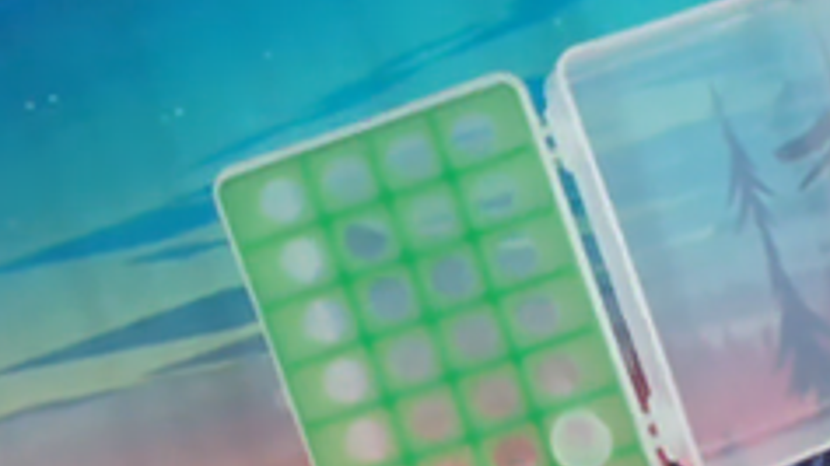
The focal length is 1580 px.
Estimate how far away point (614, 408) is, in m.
0.413
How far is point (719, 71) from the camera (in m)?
0.545
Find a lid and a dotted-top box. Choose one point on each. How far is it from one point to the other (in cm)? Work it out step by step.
Lid: at (744, 162), depth ≈ 54.6 cm
Dotted-top box: at (400, 233), depth ≈ 41.3 cm
Gap across the image ≈ 11.3 cm
Depth gap = 54.6 − 41.3 = 13.3 cm
Straight-line distance = √(gap across the image² + depth gap²) = √(11.3² + 13.3²) = 17.5 cm
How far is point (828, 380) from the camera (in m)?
0.548
